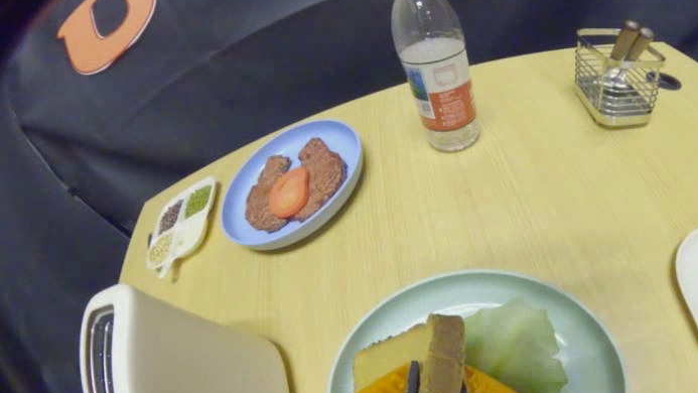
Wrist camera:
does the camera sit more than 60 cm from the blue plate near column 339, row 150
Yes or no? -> No.
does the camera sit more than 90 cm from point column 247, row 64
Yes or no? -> No.
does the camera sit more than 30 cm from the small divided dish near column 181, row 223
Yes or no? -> Yes.
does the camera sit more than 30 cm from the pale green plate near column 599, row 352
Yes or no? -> No.
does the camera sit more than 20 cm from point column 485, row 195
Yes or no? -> Yes.
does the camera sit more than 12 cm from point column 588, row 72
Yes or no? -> Yes.
